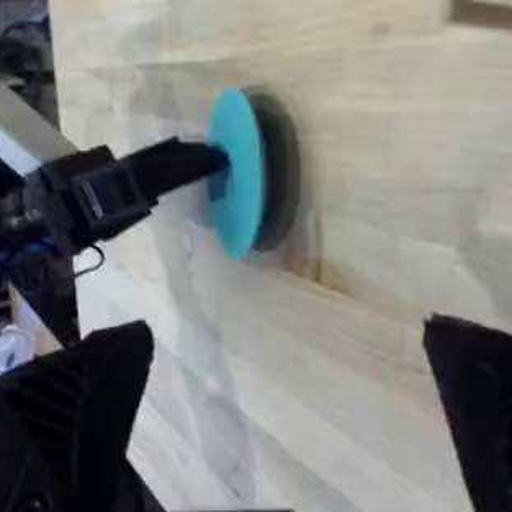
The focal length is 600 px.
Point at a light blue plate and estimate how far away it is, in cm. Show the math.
Location: (238, 185)
Edge pixels: (238, 89), (238, 257)
Span in the image = 257 - 89 = 168 px
Physical span: about 11.3 cm
Distance from the camera = focal length * physical span / span in the image = 600 * 11.3 / 168 = 40.4 cm
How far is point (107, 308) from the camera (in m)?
0.774
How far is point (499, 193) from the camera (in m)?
0.256
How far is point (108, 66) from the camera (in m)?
0.625
